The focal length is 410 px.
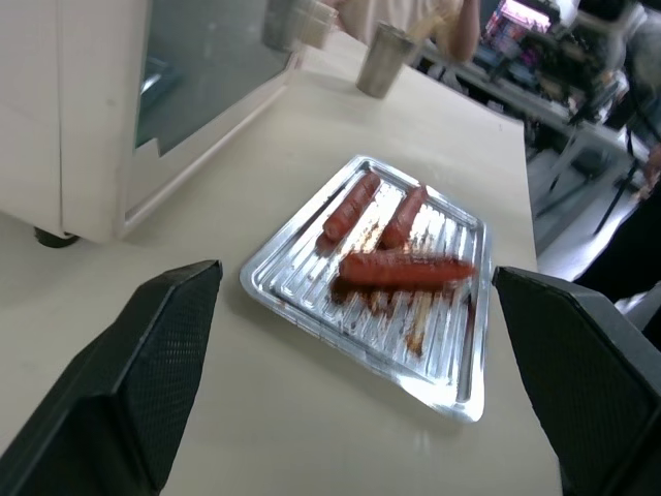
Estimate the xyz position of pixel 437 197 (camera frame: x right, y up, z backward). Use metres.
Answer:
(0.098, 0.047, -0.371)

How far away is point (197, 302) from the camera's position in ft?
0.275

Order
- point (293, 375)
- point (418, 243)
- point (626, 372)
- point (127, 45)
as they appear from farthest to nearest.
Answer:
point (418, 243)
point (293, 375)
point (127, 45)
point (626, 372)

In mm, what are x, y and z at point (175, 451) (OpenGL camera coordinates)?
(-28, -36, -73)

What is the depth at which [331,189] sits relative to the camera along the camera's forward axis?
1.040 ft

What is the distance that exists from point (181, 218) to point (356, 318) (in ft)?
0.372

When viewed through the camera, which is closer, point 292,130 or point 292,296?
point 292,296

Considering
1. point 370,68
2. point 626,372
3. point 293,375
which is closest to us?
point 626,372

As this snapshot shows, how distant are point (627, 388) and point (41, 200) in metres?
0.206

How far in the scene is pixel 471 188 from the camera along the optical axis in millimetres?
448

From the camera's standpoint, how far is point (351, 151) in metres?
0.398

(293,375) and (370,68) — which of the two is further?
(370,68)

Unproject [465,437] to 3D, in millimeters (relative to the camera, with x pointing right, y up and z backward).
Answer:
(65, -91, -195)

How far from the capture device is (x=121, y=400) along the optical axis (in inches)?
2.23

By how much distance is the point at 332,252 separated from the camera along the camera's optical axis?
0.262 meters

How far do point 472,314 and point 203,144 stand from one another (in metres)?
0.200

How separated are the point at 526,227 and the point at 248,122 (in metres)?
0.294

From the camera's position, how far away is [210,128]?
0.249 meters

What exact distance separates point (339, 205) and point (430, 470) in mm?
184

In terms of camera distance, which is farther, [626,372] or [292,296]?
[292,296]

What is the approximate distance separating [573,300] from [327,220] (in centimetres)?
21.2

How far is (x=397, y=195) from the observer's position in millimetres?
355

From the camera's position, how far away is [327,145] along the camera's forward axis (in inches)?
15.08
